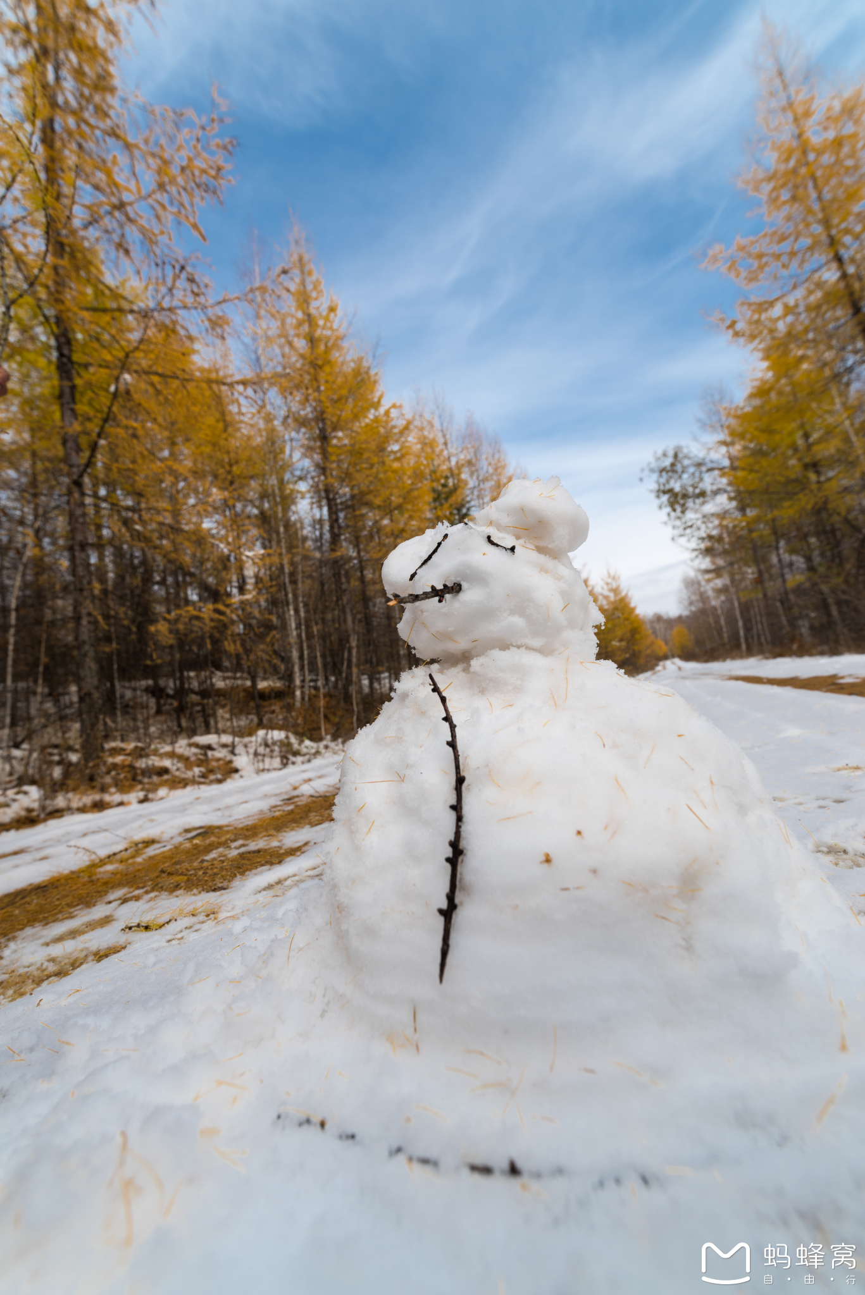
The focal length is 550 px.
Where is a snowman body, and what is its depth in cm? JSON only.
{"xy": [558, 821], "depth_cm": 43.1}
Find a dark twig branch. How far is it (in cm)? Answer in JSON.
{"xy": [458, 830], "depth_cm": 44.9}
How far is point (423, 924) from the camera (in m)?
0.440
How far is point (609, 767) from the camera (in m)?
0.455
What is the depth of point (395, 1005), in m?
0.428
